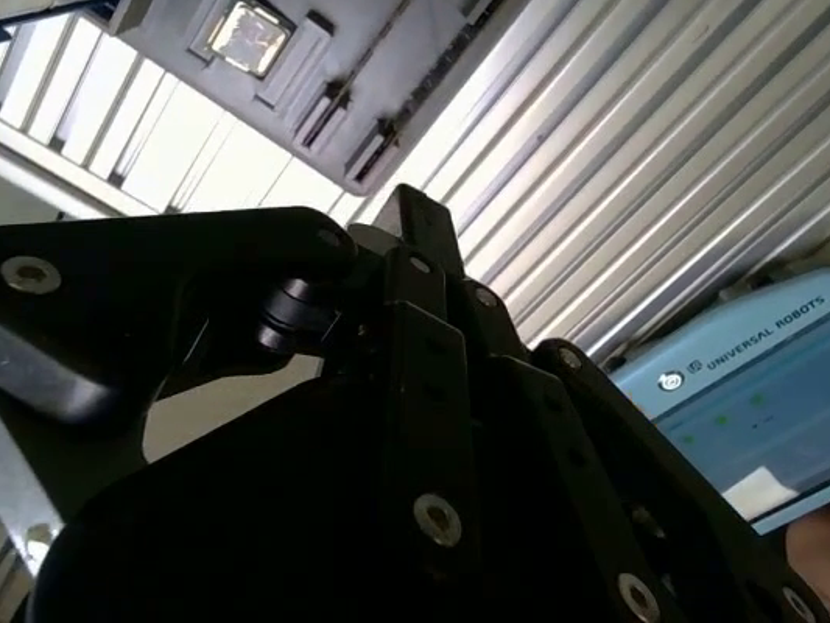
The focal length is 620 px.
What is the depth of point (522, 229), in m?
0.399
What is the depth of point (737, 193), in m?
0.385
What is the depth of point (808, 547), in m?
0.593
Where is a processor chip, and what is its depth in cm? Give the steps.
Location: (249, 38)
Edges: (222, 19), (277, 55)
Span in the image = sqrt((277 - 222)**2 + (55 - 19)**2) = 66 px
Actual span ~ 3.3 cm
Distance = focal length * actual span / span in the image = 620 * 3.3 / 66 = 31.0 cm
